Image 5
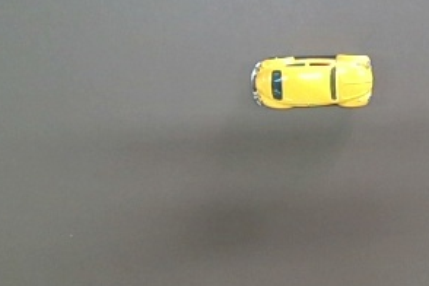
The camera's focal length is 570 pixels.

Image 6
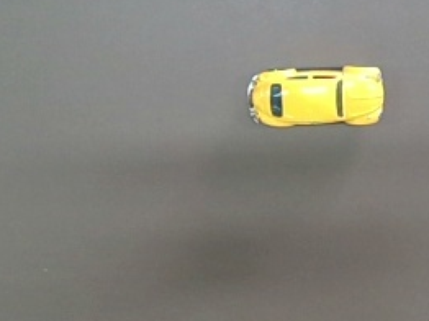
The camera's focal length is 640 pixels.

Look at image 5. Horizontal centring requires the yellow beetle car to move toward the left.
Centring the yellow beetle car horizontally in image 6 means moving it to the left.
